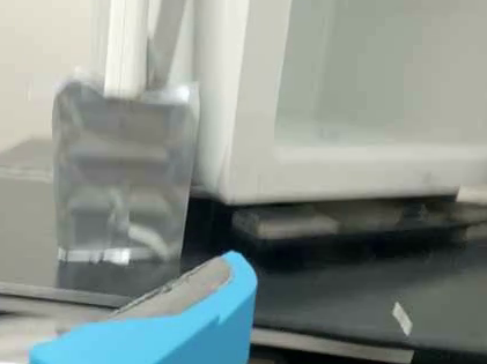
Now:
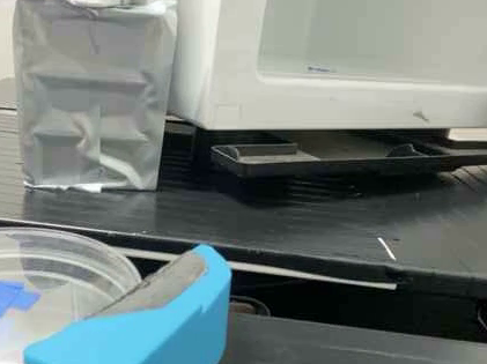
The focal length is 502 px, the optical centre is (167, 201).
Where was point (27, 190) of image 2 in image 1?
[61, 263]
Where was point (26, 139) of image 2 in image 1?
[61, 215]
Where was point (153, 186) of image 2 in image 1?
[177, 256]
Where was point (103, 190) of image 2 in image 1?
[131, 261]
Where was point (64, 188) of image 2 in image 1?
[95, 262]
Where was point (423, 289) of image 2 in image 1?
[439, 359]
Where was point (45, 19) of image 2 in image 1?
[81, 106]
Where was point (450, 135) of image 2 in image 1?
[458, 200]
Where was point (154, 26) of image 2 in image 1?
[179, 111]
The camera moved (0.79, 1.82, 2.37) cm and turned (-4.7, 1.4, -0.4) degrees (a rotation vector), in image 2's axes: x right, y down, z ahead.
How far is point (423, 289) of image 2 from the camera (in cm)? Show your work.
In image 1: (439, 359)
Lens distortion: too large to triangulate
Estimated depth ≈ 25.8 cm
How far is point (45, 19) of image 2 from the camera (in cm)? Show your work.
In image 1: (81, 106)
Lens distortion: small
Without the rotation = (81, 106) rotated by (4.7, -1.4, 0.4) degrees = (67, 61)
Disparity in y = 61 − 19 = 42 px
Pixels from centre = 61 − 201 = -140 px
Depth = (focal length × move down − pixels from centre × move ahead) ÷ disparity = (502 × 1.82 − (-140) × 2.37) ÷ 42 = (913.64 − (-331.8)) ÷ 42 = 1245.44 ÷ 42 = 29.7 cm
